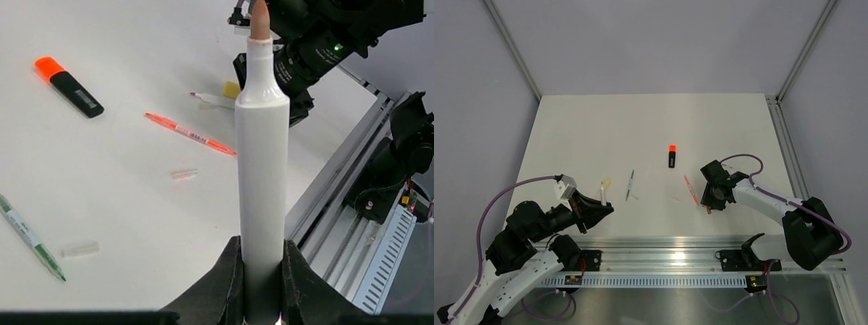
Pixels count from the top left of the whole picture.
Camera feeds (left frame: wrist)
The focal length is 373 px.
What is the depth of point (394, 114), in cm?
55.0
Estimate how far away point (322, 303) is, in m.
0.08
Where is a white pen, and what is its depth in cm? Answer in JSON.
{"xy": [261, 184], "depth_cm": 9.7}
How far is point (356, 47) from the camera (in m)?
0.41
